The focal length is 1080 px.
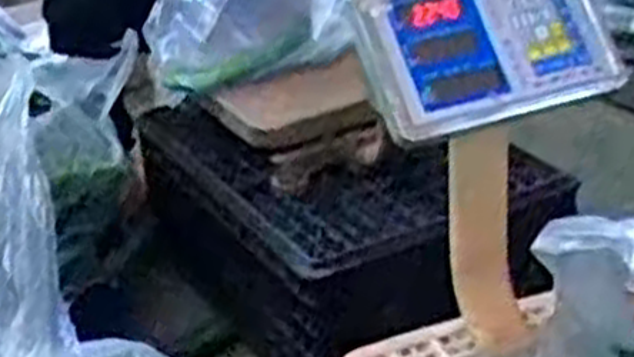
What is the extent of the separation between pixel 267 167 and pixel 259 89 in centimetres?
11.7

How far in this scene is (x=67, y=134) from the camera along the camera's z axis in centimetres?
131.3

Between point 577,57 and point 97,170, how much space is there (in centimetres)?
62.4

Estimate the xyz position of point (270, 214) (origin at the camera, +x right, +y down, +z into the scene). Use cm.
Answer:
(-5.6, 4.4, 130.7)

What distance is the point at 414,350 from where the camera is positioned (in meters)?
1.178

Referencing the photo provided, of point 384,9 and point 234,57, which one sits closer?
point 384,9

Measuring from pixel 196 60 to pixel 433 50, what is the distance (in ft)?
1.803

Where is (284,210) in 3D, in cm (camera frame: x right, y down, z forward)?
(-3.9, 3.9, 131.5)

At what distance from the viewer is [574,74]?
101.8 centimetres

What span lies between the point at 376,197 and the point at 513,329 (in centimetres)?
28.5

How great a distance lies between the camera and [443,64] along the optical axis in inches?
37.83

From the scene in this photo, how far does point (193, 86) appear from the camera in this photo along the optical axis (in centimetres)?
146.4

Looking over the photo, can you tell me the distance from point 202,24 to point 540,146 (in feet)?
3.181

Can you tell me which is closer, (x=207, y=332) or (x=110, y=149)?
(x=110, y=149)

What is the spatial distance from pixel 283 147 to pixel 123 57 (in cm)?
26.0

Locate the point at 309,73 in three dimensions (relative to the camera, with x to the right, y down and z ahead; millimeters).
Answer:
(-11, -147, 1511)

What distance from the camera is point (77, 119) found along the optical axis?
1328 mm

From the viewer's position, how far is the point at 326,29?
4.888ft

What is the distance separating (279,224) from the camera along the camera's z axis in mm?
1298

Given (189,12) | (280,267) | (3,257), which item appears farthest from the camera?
(189,12)

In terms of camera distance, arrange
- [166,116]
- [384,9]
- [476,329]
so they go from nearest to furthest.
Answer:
[384,9] < [476,329] < [166,116]

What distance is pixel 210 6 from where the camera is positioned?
4.617 feet

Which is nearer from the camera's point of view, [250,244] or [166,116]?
[250,244]
